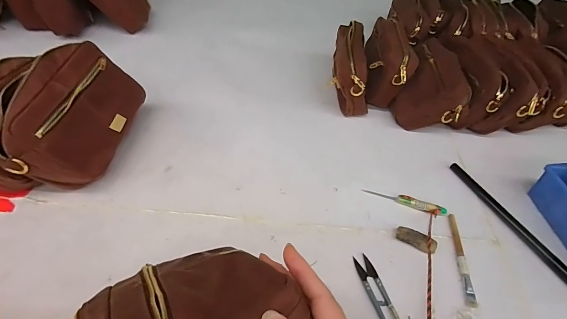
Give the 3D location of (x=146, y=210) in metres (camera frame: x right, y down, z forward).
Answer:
(-0.181, 0.068, 0.442)

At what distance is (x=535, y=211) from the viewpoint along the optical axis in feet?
1.532

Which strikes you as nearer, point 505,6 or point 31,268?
point 31,268

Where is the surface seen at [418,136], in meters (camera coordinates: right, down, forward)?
(0.256, -0.044, 0.601)

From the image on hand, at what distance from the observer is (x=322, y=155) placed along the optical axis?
547mm

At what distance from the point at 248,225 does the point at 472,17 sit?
27.15 inches

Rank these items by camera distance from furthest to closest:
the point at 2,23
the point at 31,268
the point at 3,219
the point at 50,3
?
the point at 2,23 > the point at 50,3 > the point at 3,219 > the point at 31,268

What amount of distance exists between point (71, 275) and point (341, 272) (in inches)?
12.24

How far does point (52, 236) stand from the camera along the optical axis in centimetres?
41.0

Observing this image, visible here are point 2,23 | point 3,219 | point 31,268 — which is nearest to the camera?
point 31,268

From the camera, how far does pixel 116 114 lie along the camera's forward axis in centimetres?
48.5

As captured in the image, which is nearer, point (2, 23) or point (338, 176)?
point (338, 176)

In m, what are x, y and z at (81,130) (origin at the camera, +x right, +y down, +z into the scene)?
(-0.262, -0.038, 0.433)

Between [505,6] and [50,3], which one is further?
[505,6]

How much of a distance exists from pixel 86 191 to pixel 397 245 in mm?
426

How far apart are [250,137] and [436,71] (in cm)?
35.8

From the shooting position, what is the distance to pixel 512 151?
541mm

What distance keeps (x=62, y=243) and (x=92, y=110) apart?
17.6cm

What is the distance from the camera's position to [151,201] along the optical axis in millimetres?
452

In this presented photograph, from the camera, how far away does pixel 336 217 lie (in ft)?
1.479

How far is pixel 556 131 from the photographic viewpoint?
0.591 metres

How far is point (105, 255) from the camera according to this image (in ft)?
1.305

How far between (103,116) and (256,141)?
8.89 inches
